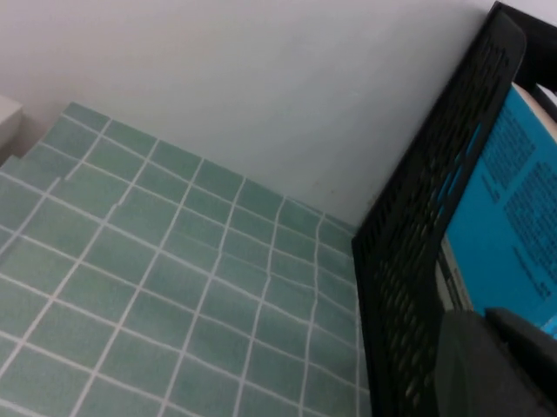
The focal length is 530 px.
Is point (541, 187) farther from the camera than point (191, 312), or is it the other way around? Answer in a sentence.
As for point (541, 187) and point (191, 312), the farther away is point (191, 312).
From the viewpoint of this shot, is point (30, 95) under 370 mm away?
no
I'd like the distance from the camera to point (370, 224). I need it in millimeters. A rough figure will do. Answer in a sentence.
Point (370, 224) lies at roughly 576 mm from the camera.
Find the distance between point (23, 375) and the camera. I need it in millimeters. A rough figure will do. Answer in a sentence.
From where the picture was taken, point (23, 375) is about 333 mm away.
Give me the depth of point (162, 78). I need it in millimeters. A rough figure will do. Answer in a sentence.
The depth of point (162, 78) is 548 mm.
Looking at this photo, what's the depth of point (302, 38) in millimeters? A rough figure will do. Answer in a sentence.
The distance between the lens and point (302, 38) is 511 mm.
